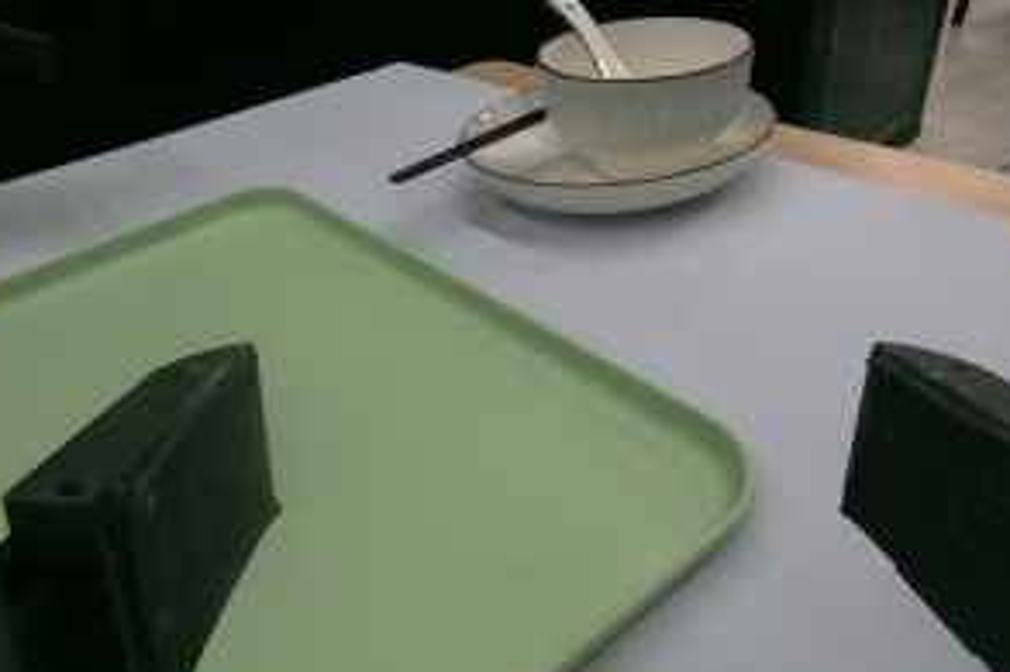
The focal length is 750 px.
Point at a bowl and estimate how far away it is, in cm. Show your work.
Pixel: (639, 122)
Opposite edges: (550, 110), (750, 76)
Apparent size = √((750 − 550)² + (110 − 76)²) = 203 px
Physical size ≈ 10.2 cm
Depth = focal length × physical size ÷ apparent size = 750 × 10.2 ÷ 203 = 37.7 cm
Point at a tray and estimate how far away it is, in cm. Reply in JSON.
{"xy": [508, 491], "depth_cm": 25.2}
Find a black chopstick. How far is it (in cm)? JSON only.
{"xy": [532, 115], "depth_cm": 43.8}
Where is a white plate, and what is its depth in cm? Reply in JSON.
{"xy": [563, 187], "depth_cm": 37.4}
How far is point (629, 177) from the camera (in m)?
0.401
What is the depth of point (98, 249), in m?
0.420
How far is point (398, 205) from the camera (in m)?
0.453
